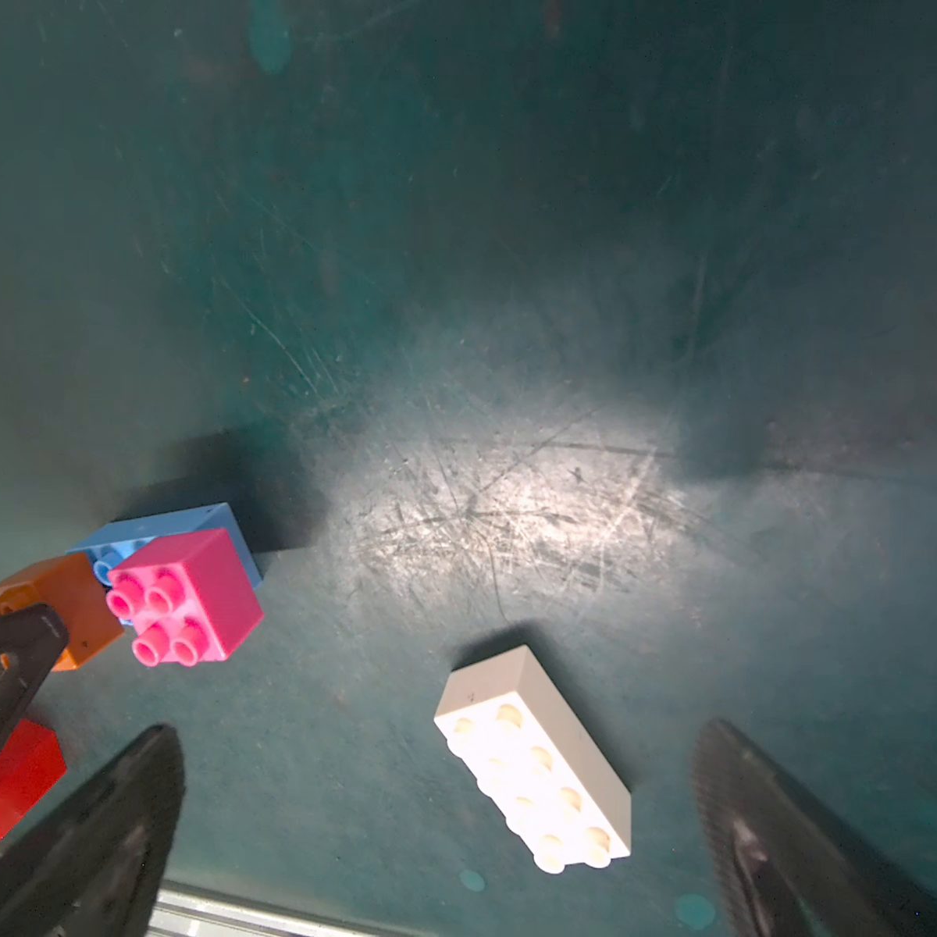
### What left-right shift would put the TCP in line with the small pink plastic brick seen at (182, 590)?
Roughly 69 millimeters left for the small pink plastic brick seen at (182, 590).

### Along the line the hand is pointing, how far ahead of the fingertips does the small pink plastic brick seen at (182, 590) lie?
Roughly 56 millimeters.

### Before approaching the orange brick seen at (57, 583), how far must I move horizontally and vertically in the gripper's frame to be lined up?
The alignment correction needed for the orange brick seen at (57, 583) in the gripper frame is 126 millimeters left and 27 millimeters down.

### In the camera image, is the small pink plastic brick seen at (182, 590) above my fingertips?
Yes.

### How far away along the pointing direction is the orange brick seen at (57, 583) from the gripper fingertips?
80 millimeters.

